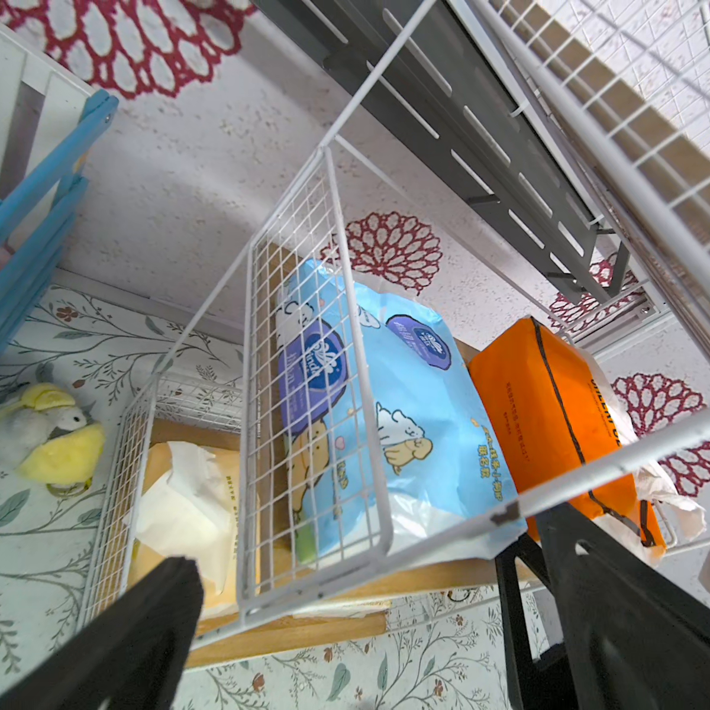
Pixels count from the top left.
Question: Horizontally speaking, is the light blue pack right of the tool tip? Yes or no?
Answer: yes

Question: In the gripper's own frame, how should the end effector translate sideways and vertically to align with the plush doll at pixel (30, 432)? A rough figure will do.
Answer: left by 0.25 m and down by 0.08 m

